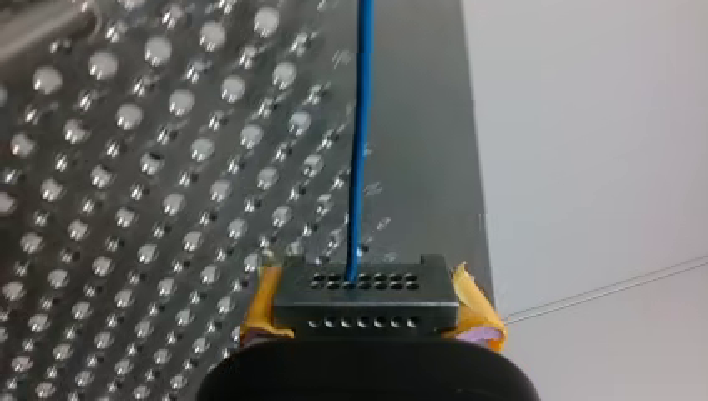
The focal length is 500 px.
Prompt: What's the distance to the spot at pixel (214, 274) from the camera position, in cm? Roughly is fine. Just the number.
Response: 23

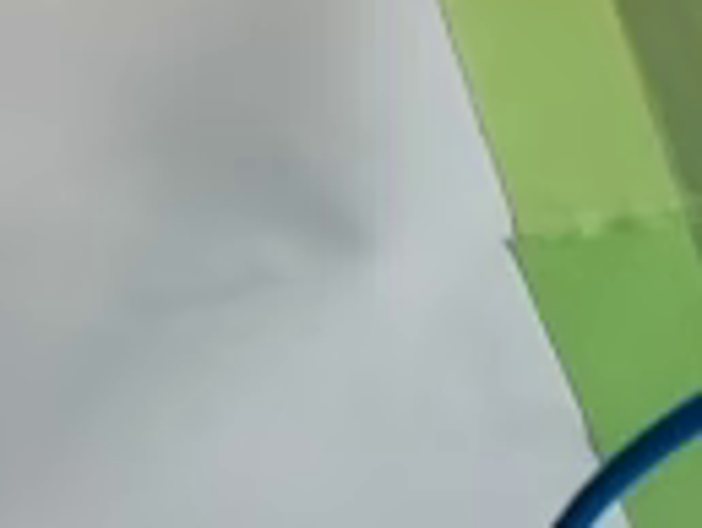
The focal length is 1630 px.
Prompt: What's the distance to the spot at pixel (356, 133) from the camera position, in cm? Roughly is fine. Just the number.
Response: 27

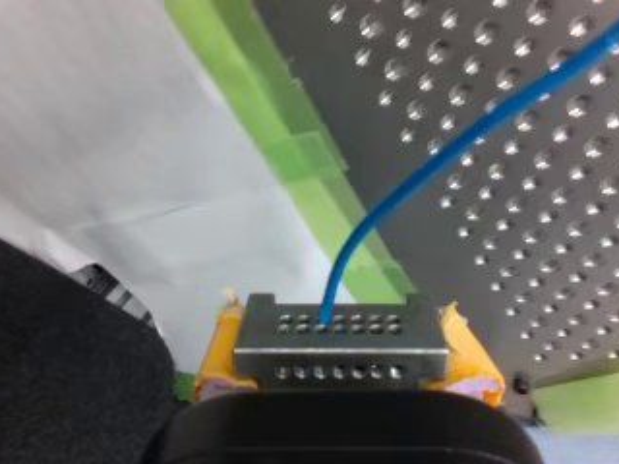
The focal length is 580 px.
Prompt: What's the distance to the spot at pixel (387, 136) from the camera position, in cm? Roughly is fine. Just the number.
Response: 26

